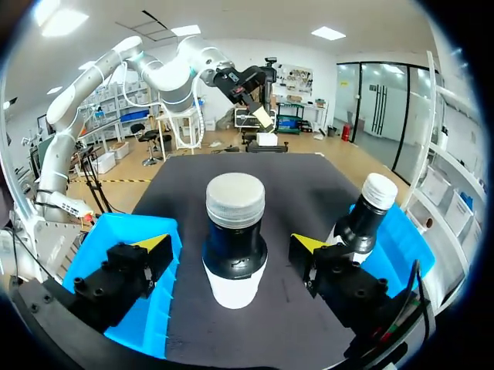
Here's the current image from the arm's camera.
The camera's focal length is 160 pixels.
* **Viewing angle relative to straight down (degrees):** 57
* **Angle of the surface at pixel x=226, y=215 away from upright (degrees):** 9
